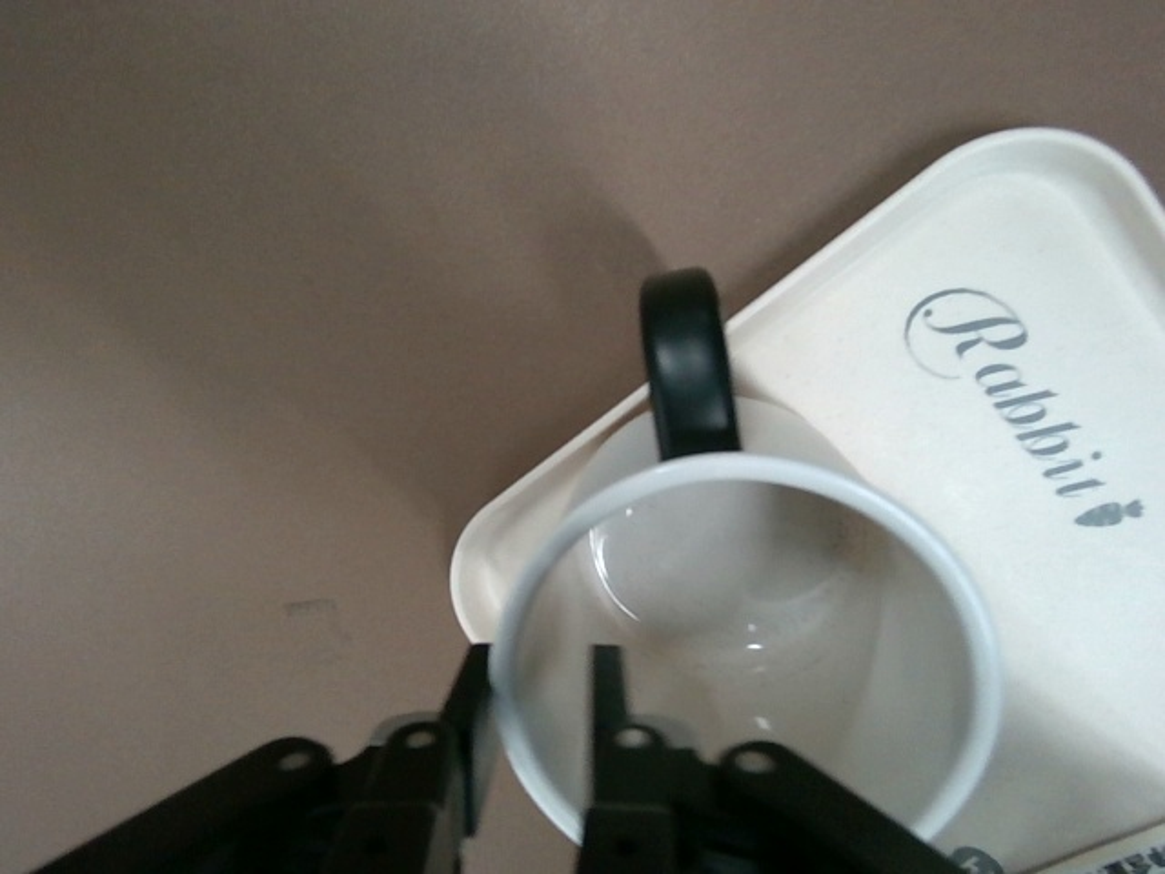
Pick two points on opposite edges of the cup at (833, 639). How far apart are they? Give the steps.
True size ≈ 8.2 cm
Edge pixels: (561, 522), (999, 711)
Size in the image = √((999 − 561)² + (711 − 522)²) = 477 px
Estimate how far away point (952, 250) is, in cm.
18.6
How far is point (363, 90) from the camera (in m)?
0.200
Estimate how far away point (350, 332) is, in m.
0.218
